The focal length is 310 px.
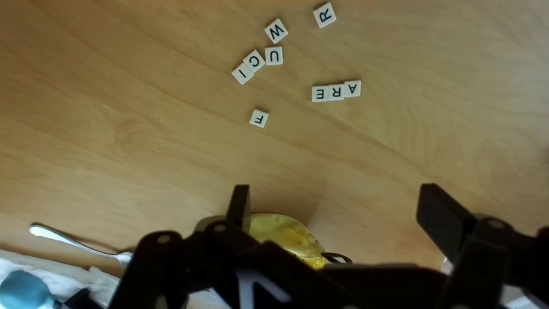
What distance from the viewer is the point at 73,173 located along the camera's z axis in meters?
0.43

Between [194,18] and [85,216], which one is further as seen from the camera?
[85,216]

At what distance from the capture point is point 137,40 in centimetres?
34.5

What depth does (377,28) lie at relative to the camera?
33.7 cm

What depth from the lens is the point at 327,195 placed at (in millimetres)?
440

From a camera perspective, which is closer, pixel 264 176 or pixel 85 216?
pixel 264 176

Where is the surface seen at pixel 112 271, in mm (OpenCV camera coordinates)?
(-274, 191, 526)

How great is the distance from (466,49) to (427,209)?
10.86 inches

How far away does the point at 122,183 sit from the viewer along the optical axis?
0.44 meters

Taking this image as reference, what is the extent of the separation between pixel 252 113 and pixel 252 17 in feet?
0.34

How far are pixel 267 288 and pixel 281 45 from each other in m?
0.30

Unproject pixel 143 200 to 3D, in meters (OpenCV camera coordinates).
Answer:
(-0.191, 0.063, 0.451)

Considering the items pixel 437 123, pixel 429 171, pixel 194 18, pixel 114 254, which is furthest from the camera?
pixel 114 254

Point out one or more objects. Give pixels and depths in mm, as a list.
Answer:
- small letter tiles (273, 56): 346 mm

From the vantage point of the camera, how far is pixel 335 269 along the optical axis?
9.7 centimetres

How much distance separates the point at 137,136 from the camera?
401 millimetres

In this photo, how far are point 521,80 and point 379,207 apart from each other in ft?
0.74

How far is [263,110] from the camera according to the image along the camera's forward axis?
38.1 cm
